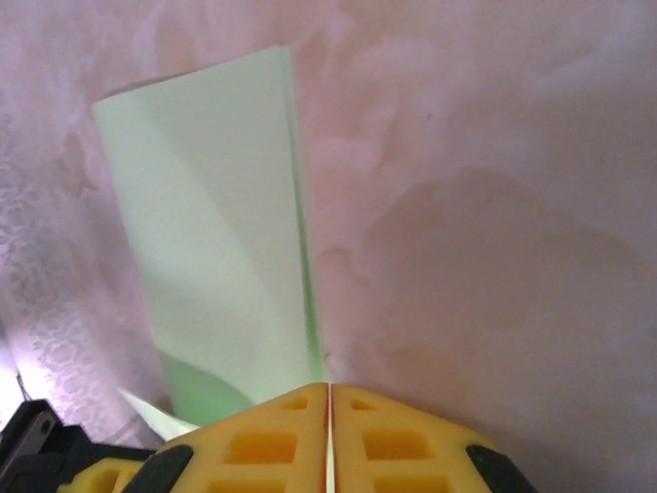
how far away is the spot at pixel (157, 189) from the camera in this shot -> about 130 millimeters
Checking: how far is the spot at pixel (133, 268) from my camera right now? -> about 165 millimeters
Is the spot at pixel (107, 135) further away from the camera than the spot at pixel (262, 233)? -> yep
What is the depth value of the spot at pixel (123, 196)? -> about 151 millimeters
